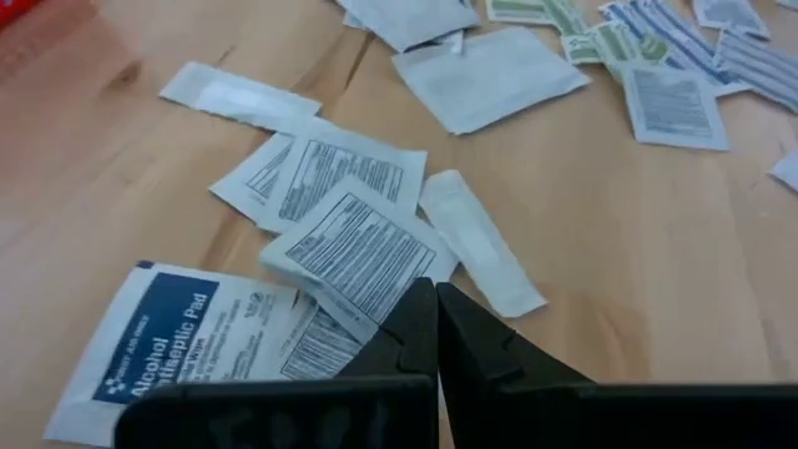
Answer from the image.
Given the alcohol-wipe packet at [187, 343] and the white paper packet at [362, 255], the farther one from the lens is the white paper packet.
The 3D distance between the alcohol-wipe packet at [187, 343] and the white paper packet at [362, 255] comes to 5.6 centimeters.
In the real world, the longest dimension of the plain narrow oblong packet at [480, 243] is about 6.0 centimeters.
